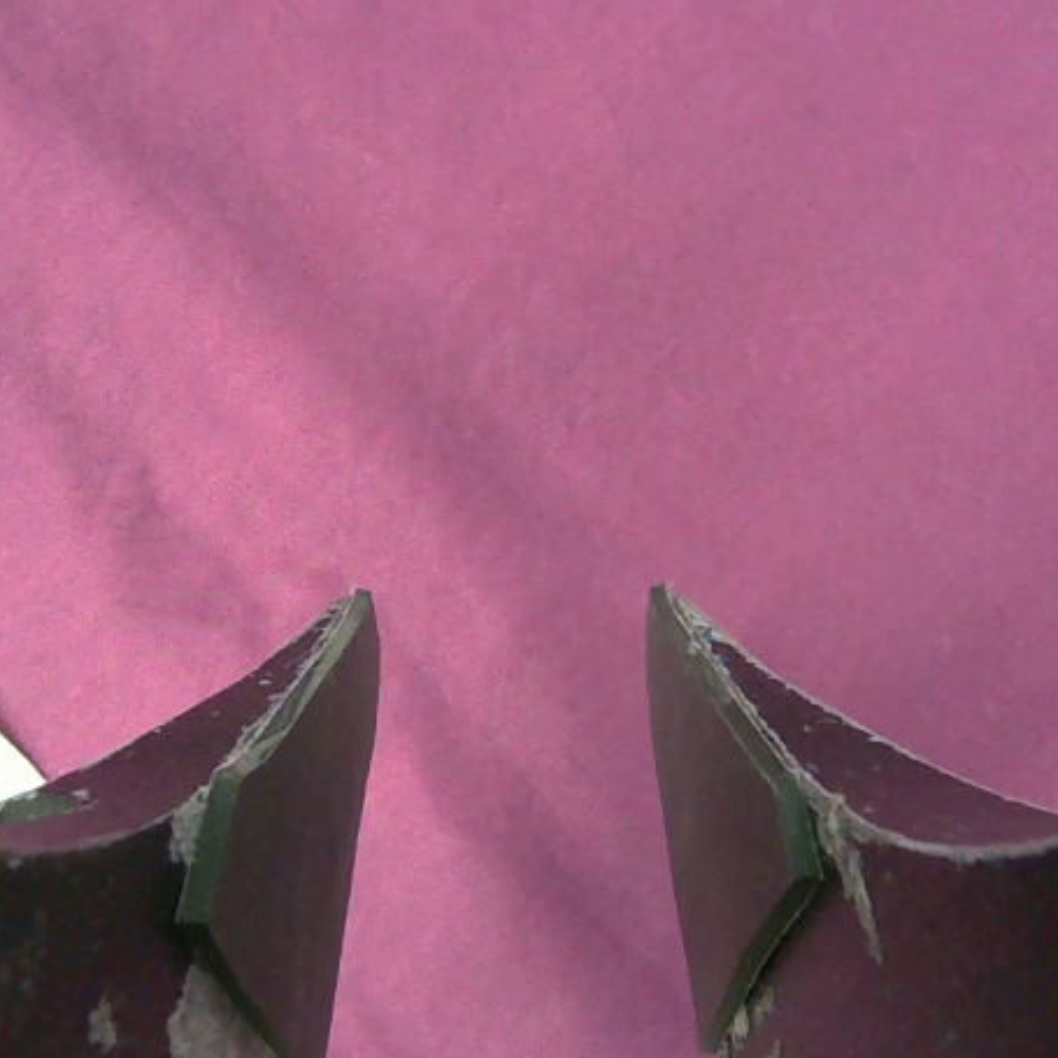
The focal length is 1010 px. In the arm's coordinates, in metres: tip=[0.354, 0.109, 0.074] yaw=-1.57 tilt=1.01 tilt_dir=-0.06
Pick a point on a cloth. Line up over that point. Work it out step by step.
Cloth: pixel (891, 289)
Where the gripper would land: (486, 619)
Error right in the picture ≈ 0.091 m
Error up in the picture ≈ 0.074 m
Picture right, in the arm's axes = (cos(yaw), sin(yaw)) = (cos(-1.57), sin(-1.57)) = (0.001, -1.000)
Picture up, in the arm's axes = (-sin(yaw), cos(yaw)) = (1.000, 0.001)
Move = error right * picture right + error up * picture up = 0.091 * (0.001, -1.000) + 0.074 * (1.000, 0.001) = (0.074, -0.091) m
New position = tip + move = (0.354, 0.109) + (0.074, -0.091) = (0.428, 0.018) m
Distance to move = sqrt(0.074^2 + (-0.091)^2) = 0.117 m
Lined up before the move (within 0.02 m)? 0.117 >= 0.02, so no
